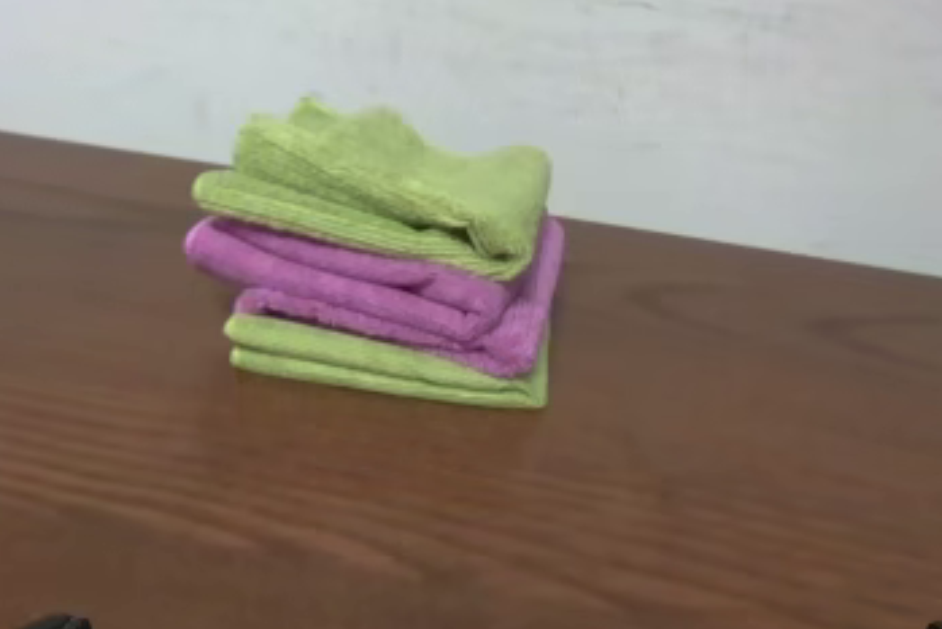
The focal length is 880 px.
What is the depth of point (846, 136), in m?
0.611
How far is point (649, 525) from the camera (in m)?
0.366
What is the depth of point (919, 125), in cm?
60.0
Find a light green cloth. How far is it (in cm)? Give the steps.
Location: (341, 179)
Endpoints: (237, 146), (541, 220)
Size in the image = √((541 − 237)² + (220 − 146)²) = 313 px
True size ≈ 14.4 cm
Depth = focal length × true size / size in the image = 880 × 14.4 / 313 = 40.5 cm
